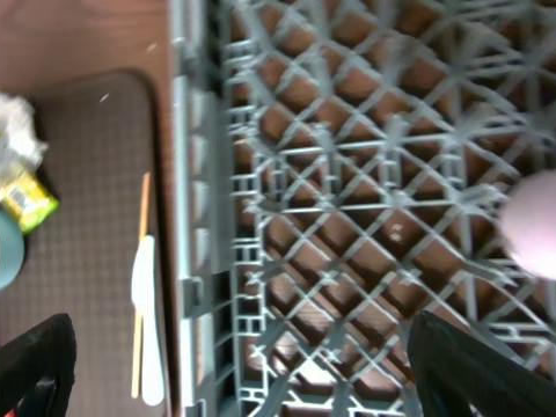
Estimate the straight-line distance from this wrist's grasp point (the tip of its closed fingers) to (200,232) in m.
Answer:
0.22

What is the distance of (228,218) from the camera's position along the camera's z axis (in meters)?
0.36

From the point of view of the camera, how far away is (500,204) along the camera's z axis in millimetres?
315

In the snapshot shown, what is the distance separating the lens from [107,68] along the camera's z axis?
423 millimetres

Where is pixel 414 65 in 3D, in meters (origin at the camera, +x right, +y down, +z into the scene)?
(0.119, -0.127, 0.342)

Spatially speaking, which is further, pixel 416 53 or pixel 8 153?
pixel 8 153

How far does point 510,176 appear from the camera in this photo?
1.021 feet

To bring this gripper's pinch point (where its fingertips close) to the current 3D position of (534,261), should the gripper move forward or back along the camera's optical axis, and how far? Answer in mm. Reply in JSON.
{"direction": "forward", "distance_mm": 165}

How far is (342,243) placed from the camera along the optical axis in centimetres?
35.1

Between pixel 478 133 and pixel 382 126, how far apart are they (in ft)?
0.25

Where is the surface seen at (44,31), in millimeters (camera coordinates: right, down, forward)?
(-297, -225, 448)

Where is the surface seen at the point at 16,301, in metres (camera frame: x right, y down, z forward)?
(-0.322, 0.115, 0.434)

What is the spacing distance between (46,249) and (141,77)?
23.4cm

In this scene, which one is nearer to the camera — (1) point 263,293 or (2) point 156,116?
(1) point 263,293

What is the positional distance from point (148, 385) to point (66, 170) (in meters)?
0.26

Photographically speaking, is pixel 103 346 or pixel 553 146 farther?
pixel 103 346

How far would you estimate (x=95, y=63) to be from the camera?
428 millimetres

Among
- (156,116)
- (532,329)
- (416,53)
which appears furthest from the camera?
(156,116)

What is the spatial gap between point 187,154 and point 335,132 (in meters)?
0.14

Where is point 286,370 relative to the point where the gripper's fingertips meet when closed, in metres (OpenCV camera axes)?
(0.016, 0.118, 0.262)

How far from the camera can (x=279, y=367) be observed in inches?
14.10

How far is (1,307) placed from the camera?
0.44 meters

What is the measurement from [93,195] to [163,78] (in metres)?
0.16

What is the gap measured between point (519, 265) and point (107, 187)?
0.40 meters

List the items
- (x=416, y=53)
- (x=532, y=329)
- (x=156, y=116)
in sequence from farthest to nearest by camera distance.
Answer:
(x=156, y=116)
(x=416, y=53)
(x=532, y=329)

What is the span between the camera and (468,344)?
0.269 feet

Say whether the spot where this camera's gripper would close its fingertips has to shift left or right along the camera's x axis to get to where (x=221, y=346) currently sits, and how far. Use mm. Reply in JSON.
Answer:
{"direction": "left", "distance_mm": 43}
